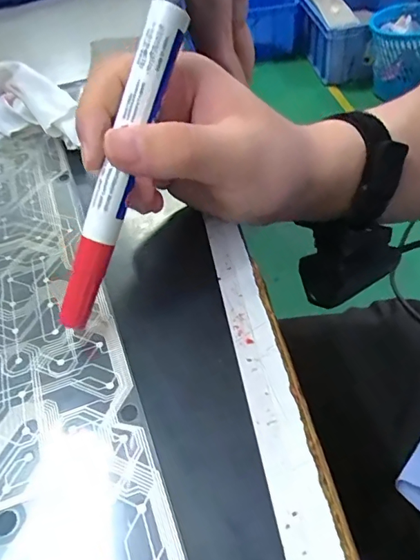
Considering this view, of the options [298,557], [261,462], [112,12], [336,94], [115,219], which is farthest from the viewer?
[336,94]

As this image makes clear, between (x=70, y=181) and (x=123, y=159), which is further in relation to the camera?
(x=70, y=181)

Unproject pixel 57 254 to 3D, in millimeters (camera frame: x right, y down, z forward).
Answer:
(-87, -15, 264)

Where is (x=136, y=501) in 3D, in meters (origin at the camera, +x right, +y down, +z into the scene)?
(-0.027, 0.082, 0.169)

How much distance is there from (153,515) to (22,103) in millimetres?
303

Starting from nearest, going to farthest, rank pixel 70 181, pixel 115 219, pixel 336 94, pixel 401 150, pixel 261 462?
pixel 261 462 < pixel 115 219 < pixel 401 150 < pixel 70 181 < pixel 336 94

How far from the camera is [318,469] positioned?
172mm

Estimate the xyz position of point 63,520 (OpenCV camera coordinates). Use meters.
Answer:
(-0.054, 0.088, 0.167)

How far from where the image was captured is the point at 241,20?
1.458 m

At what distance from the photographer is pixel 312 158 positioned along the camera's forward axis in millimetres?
230

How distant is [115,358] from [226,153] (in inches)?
4.08

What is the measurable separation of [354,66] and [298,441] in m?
2.551

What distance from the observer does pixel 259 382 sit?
0.199 meters

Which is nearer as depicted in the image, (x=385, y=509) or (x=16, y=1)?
(x=385, y=509)

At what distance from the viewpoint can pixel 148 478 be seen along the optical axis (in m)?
0.175

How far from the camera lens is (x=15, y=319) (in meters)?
0.235

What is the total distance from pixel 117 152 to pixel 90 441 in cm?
11.5

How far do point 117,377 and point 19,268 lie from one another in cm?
9.8

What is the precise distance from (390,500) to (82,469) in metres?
0.261

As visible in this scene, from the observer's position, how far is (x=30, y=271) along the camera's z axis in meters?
0.258

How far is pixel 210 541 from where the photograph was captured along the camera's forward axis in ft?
0.520

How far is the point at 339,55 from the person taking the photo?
2.321 meters

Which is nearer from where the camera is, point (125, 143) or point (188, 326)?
point (125, 143)
